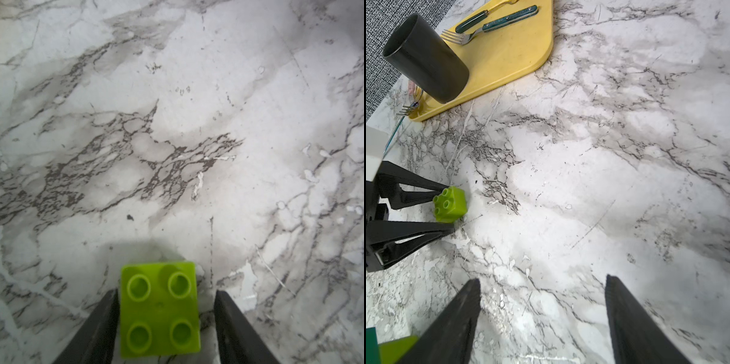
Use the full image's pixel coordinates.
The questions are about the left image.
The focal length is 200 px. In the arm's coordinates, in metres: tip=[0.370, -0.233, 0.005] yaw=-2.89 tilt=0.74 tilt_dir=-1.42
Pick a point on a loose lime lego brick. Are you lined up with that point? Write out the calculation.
Loose lime lego brick: at (160, 310)
Spot straight below the gripper: (163, 300)
Offset right in the image ~ -0.004 m
Offset up in the image ~ 0.001 m
Image right, in the arm's axes = (cos(yaw), sin(yaw)) = (cos(-2.89), sin(-2.89)) = (-0.969, -0.249)
Image up, in the arm's axes = (-sin(yaw), cos(yaw)) = (0.249, -0.969)
Move = offset right * image right + offset up * image up = -0.004 * (-0.969, -0.249) + 0.001 * (0.249, -0.969) = (0.004, 0.000) m
New position = tip + move = (0.370, -0.233) + (0.004, 0.000) = (0.374, -0.233) m
Distance to move = sqrt(0.004**2 + 0.000**2) = 0.004 m
Lined up (within 0.02 m)? 0.004 < 0.02, so yes
